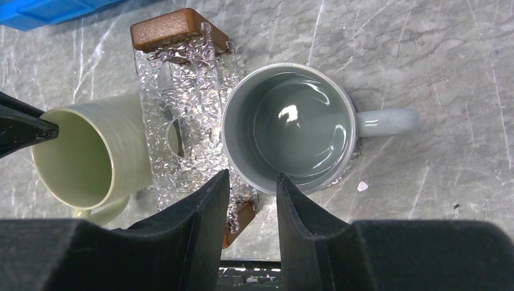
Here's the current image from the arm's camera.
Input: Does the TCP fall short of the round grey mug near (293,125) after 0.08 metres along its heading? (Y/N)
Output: Y
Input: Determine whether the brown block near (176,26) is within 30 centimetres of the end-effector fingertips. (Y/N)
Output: Y
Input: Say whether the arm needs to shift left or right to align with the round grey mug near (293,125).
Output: Right
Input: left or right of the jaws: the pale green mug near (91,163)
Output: Left
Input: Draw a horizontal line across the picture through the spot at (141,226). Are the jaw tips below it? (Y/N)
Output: N
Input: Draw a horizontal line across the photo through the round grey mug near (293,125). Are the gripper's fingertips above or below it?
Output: Below
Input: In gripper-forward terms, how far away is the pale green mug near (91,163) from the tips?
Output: About 7.8 centimetres
